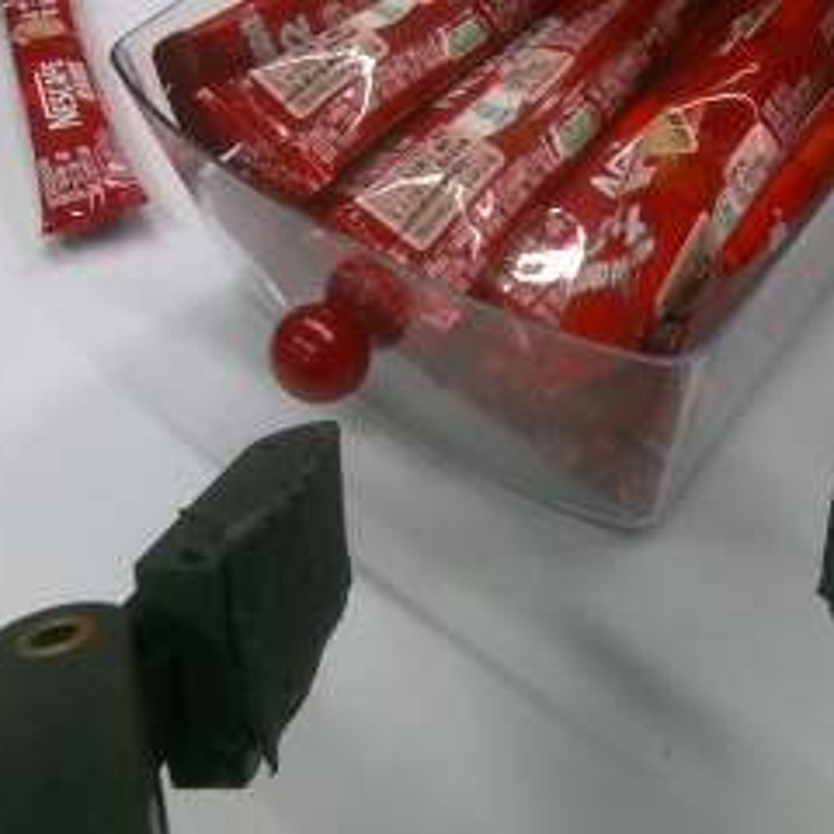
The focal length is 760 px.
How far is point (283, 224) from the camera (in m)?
0.12
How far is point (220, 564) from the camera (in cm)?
6.4
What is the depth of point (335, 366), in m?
0.13
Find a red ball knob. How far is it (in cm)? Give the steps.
Position in the image: (321, 349)
Edges: (271, 338), (367, 370)
Span in the image = sqrt((367 - 271)^2 + (370 - 338)^2) = 101 px
Real span: about 1.7 cm
Depth = focal length * real span / span in the image = 760 * 1.7 / 101 = 12.8 cm
